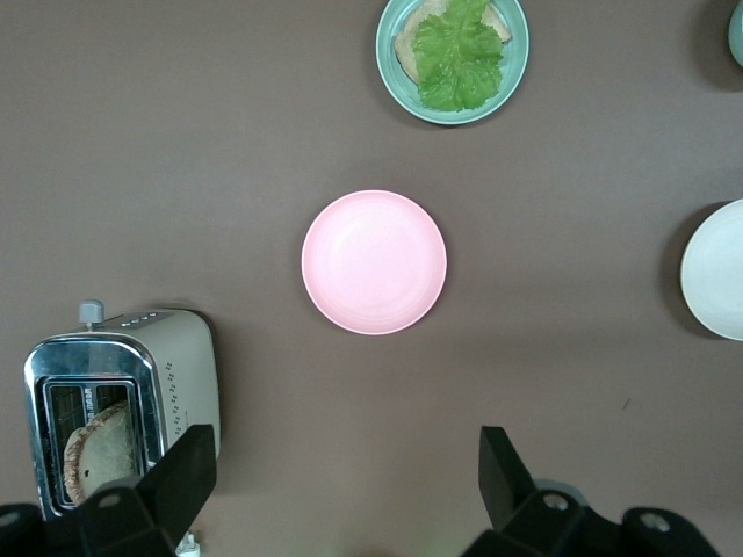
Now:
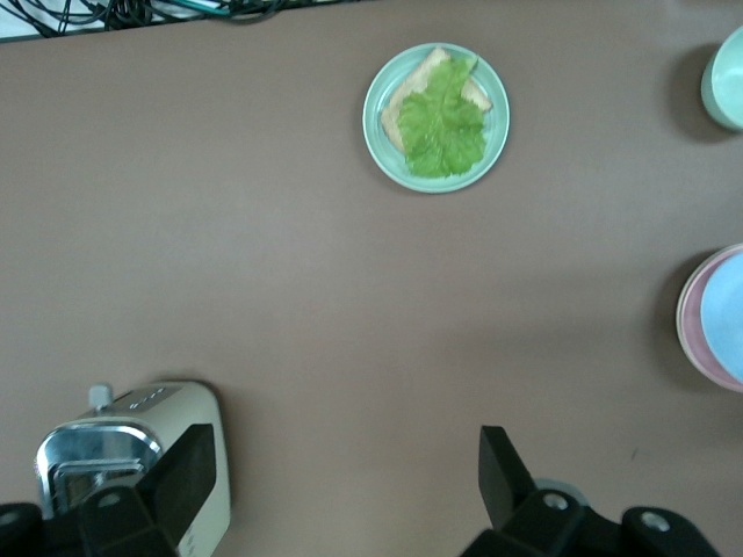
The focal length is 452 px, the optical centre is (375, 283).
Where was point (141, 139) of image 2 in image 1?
[139, 51]
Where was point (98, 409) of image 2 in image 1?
[88, 325]
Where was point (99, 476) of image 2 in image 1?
[88, 391]
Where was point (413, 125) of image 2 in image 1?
[429, 51]
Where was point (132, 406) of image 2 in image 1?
[124, 325]
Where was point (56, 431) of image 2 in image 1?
[44, 342]
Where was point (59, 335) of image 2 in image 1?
[48, 256]
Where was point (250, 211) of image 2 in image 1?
[252, 135]
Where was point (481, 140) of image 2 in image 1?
[497, 74]
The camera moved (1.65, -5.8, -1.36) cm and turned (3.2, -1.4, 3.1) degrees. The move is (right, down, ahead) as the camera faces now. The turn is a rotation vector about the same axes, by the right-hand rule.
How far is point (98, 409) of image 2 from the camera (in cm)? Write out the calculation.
Same point in image 1: (88, 325)
Lens distortion: small
Without the rotation = (88, 325) rotated by (-3.2, 1.4, -3.1) degrees = (104, 365)
Parallax in y = 365 - 409 = -44 px
Pixels from centre = 365 - 283 = 82 px
Depth = (focal length * move down - pixels from centre * move ahead) / parallax = (452 * (-5.8) - 82 * (-1.36)) / (-44) = (-2621.6 - (-111.52)) / (-44) = -2510.08 / (-44) = 57.0 cm
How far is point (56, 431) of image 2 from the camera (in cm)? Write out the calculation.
Same point in image 1: (44, 342)
Lens distortion: small
Without the rotation = (44, 342) rotated by (-3.2, 1.4, -3.1) degrees = (62, 384)
Parallax in y = 384 - 431 = -47 px
Pixels from centre = 384 - 283 = 101 px
Depth = (focal length * move down - pixels from centre * move ahead) / parallax = (452 * (-5.8) - 101 * (-1.36)) / (-47) = (-2621.6 - (-137.36)) / (-47) = -2484.24 / (-47) = 52.9 cm
